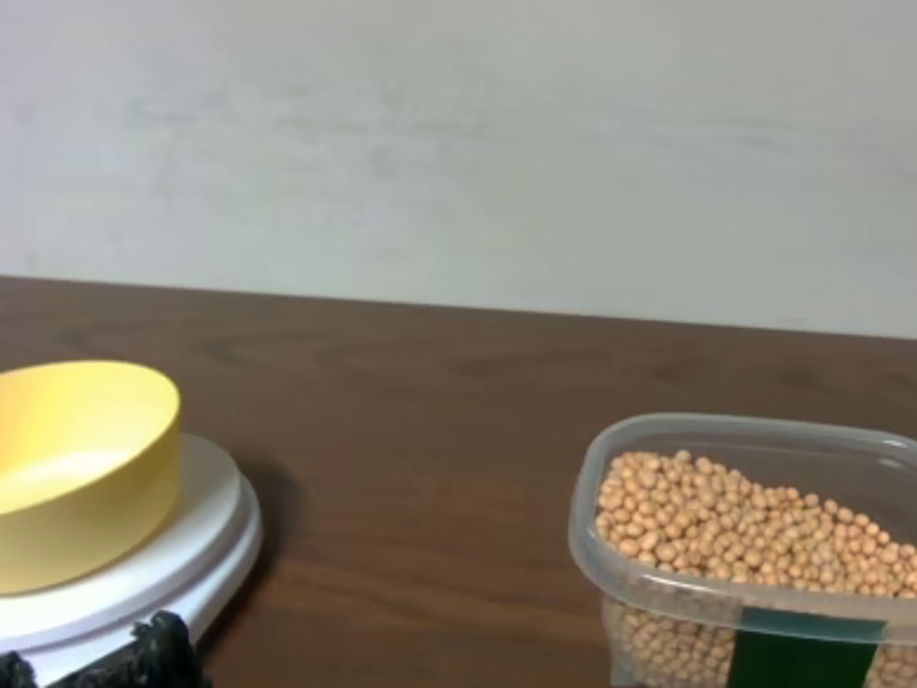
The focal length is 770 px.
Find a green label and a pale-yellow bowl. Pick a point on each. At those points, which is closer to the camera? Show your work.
Green label: at (797, 675), depth ≈ 26.5 cm
Pale-yellow bowl: at (10, 481), depth ≈ 32.4 cm
Comparison: 26.5 < 32.4
Answer: green label
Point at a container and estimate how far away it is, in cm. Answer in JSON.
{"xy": [845, 656], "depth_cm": 25.4}
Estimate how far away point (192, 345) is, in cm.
56.0
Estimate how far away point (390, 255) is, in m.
0.610
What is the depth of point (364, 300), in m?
0.634
